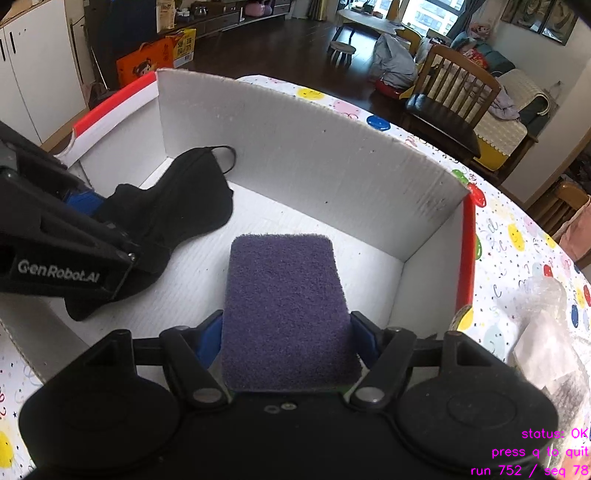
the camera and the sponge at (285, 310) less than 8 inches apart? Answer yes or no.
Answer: Yes.
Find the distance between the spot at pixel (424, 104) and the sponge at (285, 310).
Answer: Approximately 57.1 inches.
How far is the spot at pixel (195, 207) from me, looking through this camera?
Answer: Approximately 7.4 inches.
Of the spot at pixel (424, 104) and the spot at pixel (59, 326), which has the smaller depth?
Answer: The spot at pixel (59, 326).
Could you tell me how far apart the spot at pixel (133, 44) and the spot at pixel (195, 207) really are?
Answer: Approximately 79.7 inches.
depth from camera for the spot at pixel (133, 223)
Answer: Approximately 5.3 inches.
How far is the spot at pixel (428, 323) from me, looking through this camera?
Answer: Approximately 5.8 inches.
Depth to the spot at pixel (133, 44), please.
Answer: Approximately 49.2 inches.
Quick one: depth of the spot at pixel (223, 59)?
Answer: Approximately 74.0 inches.
